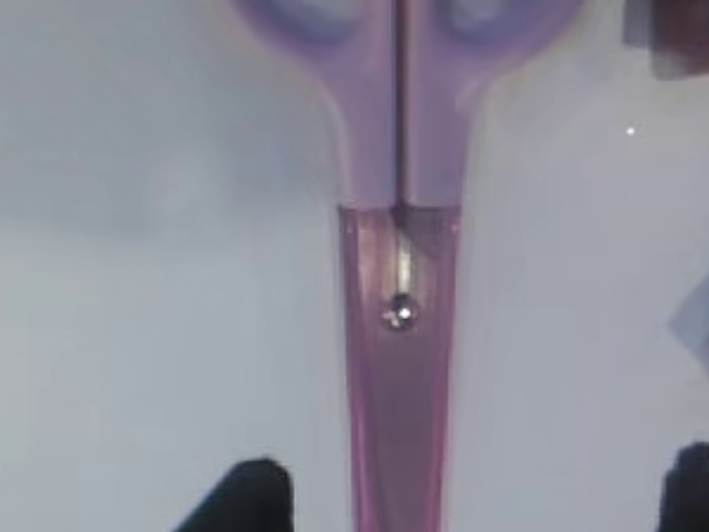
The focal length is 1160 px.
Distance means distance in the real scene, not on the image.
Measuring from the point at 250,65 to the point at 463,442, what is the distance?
7.2 centimetres

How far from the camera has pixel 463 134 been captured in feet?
0.56

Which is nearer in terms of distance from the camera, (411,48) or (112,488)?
(411,48)

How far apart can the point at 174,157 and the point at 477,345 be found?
0.06m

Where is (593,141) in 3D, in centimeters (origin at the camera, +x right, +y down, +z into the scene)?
(3.6, -1.9, 17.5)

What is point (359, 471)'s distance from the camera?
19.5cm

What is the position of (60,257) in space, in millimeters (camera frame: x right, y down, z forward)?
(-44, -1, 180)

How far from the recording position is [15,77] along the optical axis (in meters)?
0.17

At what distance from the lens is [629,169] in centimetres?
17.7

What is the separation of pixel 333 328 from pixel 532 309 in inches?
1.26

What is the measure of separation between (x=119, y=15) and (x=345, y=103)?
0.109 ft

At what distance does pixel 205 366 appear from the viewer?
0.19 metres

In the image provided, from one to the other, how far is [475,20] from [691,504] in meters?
0.09

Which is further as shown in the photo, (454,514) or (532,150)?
(454,514)

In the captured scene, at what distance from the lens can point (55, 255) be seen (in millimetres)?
180

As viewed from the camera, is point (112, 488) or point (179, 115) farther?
point (112, 488)

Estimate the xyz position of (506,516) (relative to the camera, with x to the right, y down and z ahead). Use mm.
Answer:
(26, 43, 202)

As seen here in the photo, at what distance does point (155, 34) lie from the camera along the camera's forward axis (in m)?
0.17

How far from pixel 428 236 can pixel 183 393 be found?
0.05 meters

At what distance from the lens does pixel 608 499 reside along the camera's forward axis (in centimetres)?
20.1

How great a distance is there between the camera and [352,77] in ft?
0.55
